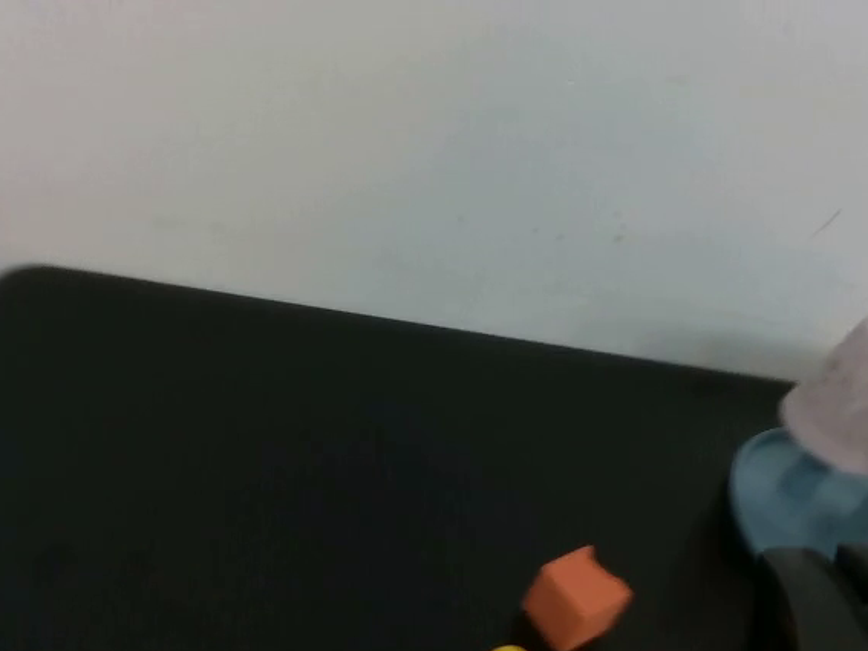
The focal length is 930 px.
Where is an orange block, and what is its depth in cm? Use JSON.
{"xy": [573, 604], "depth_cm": 50.6}
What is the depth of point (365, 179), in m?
0.616
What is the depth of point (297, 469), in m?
0.568
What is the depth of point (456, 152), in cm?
61.0
